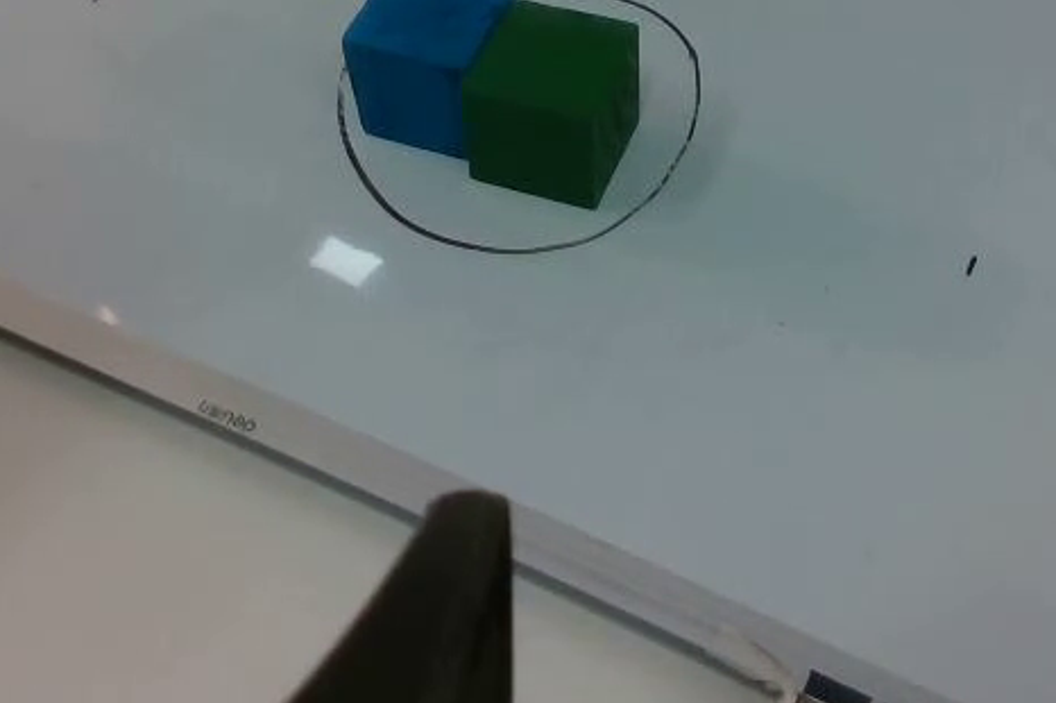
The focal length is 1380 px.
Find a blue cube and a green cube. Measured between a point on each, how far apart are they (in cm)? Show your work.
Blue cube: at (418, 35), depth ≈ 48.3 cm
Green cube: at (554, 85), depth ≈ 46.6 cm
Difference in the image plane ≈ 5.1 cm
Depth difference = 48.3 - 46.6 = 1.7 cm
Straight-line distance = sqrt(difference in the image plane^2 + depth difference^2) = sqrt(5.1^2 + 1.7^2) = 5.4 cm
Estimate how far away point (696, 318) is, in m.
0.46
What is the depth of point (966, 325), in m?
0.45
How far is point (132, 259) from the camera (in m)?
0.49
